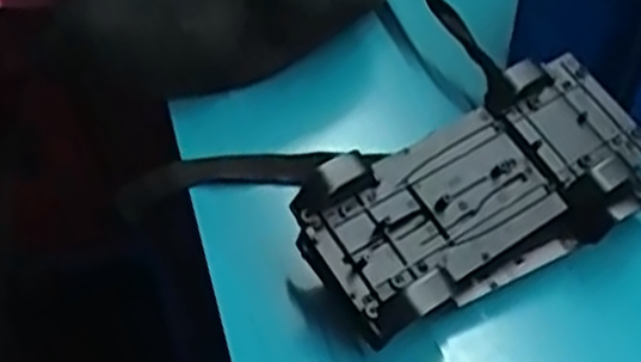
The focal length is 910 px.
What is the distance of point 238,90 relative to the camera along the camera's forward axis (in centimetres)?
57.1

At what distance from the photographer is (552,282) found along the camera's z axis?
462mm

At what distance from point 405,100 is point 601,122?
176 mm

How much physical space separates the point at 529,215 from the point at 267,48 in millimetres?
198

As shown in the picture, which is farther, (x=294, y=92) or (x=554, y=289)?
(x=294, y=92)

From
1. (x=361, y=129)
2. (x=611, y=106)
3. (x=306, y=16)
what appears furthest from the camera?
(x=361, y=129)

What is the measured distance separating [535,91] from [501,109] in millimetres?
21

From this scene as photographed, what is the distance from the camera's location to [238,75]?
0.563 metres

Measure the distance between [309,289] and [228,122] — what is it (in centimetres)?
16.0

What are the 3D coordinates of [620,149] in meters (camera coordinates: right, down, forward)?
(0.158, -0.016, 0.485)

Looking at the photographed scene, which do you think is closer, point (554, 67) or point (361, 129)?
point (554, 67)

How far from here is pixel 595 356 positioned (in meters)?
0.440

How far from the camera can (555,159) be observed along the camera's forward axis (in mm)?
474

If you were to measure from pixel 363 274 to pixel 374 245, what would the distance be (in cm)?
1.8

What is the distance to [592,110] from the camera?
1.627ft

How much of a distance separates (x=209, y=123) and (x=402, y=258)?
0.634ft

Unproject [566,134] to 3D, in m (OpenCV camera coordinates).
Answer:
(0.130, -0.025, 0.484)

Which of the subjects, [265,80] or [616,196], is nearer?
[616,196]

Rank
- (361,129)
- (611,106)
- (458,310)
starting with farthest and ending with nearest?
(361,129) → (611,106) → (458,310)

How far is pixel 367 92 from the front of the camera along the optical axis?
2.066 feet

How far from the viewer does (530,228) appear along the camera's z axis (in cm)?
45.7

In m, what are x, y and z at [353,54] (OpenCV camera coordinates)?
(0.023, -0.087, 0.624)

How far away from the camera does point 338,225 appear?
425 mm
